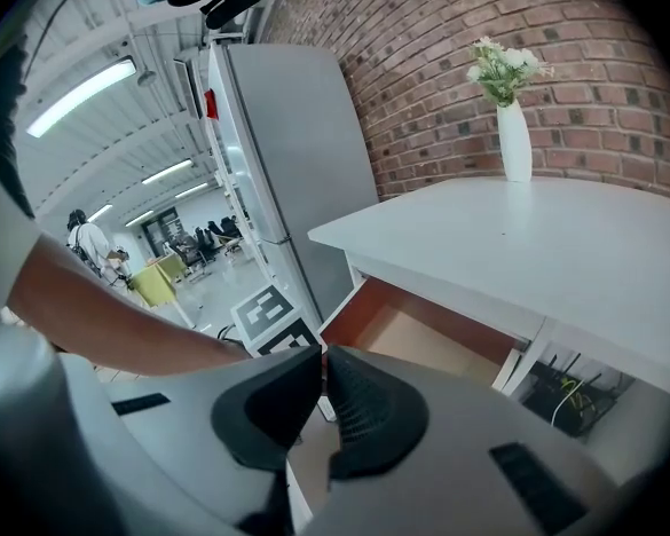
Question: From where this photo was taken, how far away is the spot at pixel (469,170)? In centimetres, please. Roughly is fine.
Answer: The camera is separated from the spot at pixel (469,170) by 48cm.

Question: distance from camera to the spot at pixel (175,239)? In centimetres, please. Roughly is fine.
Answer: The z-distance from the camera to the spot at pixel (175,239) is 365cm.

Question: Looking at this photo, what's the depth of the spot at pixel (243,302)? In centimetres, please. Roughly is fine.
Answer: The camera sees the spot at pixel (243,302) at a depth of 19cm.

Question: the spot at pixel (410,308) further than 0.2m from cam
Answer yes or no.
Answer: yes

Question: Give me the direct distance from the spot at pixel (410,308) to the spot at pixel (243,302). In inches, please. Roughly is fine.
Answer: The Euclidean distance from the spot at pixel (410,308) to the spot at pixel (243,302) measures 12in.

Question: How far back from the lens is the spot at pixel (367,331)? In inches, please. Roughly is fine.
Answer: The depth of the spot at pixel (367,331) is 16in.

